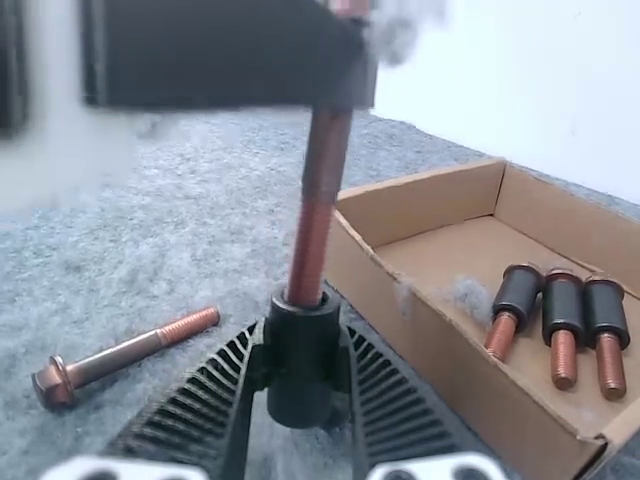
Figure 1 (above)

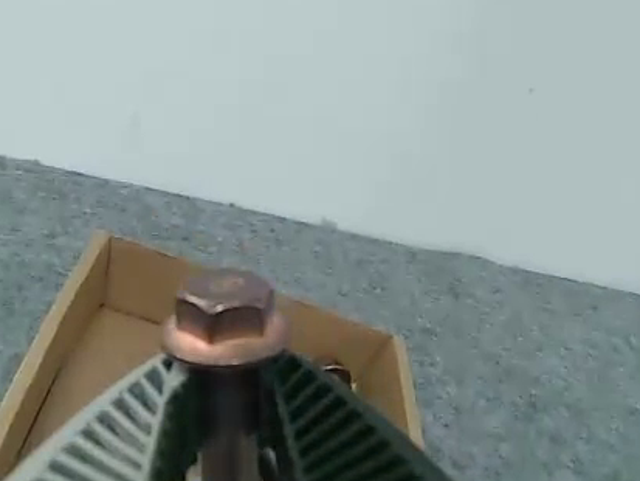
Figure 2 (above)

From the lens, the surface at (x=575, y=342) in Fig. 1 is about 20.6 centimeters away.
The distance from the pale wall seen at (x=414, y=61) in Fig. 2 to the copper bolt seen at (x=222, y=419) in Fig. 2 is 34.0 centimeters.
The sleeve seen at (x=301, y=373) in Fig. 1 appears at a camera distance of 11.7 centimeters.
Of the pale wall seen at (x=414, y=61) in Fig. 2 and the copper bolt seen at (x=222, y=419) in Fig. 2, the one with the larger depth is the pale wall.
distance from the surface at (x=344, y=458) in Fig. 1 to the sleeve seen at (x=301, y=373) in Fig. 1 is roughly 5.6 centimeters
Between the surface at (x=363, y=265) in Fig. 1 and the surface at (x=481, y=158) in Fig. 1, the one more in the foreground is the surface at (x=363, y=265) in Fig. 1.
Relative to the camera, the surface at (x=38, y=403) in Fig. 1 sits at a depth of 16.1 centimeters.
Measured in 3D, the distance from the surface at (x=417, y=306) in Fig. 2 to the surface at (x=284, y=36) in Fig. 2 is 18.0 centimeters.
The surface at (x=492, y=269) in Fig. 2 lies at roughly 53.3 centimeters from the camera.
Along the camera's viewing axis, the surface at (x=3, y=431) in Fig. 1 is 15.1 centimeters out.
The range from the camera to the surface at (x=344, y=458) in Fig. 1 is 15.5 centimeters.
